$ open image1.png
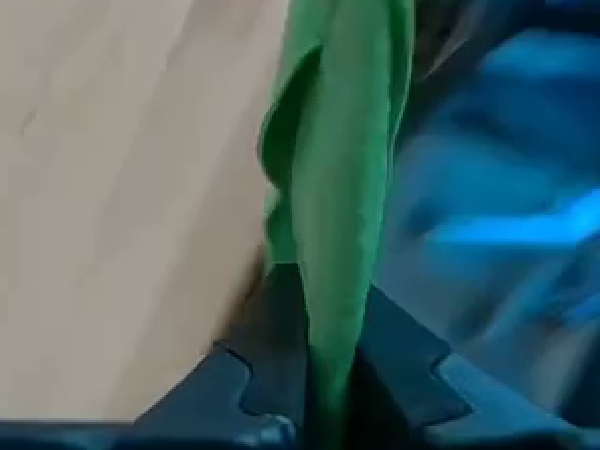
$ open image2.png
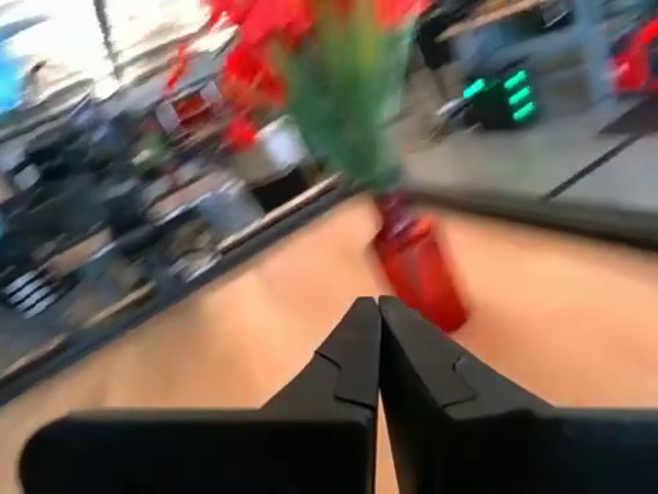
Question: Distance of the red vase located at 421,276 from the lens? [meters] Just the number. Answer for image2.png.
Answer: 0.357

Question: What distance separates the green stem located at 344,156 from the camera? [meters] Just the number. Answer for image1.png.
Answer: 0.084

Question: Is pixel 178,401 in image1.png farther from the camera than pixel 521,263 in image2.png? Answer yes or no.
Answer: No

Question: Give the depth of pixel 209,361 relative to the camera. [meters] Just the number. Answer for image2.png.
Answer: 0.517

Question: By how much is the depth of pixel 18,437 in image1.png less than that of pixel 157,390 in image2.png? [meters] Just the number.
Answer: 0.480

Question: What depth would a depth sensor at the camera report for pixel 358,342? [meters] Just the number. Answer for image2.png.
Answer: 0.079

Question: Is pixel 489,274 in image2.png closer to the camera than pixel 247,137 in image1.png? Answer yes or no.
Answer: No

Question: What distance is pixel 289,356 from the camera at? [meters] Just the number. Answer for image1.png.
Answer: 0.072

